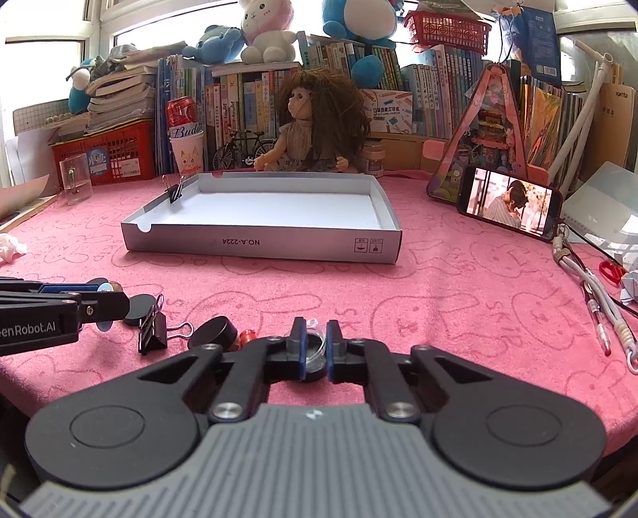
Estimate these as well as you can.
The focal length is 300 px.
Query: camera to the spot at (169, 38) distance pls
[A] 161 mm
[B] 671 mm
[C] 329 mm
[D] 79 mm
Result: [B] 671 mm
Query: Which is at a greater distance from the camera, the spot at (135, 84) or the spot at (156, 151)?
[A] the spot at (156, 151)
[B] the spot at (135, 84)
Result: [A] the spot at (156, 151)
Query: distance camera the spot at (348, 356)
[A] 49 mm
[B] 93 mm
[C] 26 mm
[D] 14 mm
Result: [B] 93 mm
Query: If I'm looking through this camera, how far away is the spot at (91, 238)?
[A] 482 mm
[B] 331 mm
Result: [B] 331 mm
Query: What's the z-distance of the spot at (354, 77) from the camera?
[A] 392 mm
[B] 567 mm
Result: [B] 567 mm
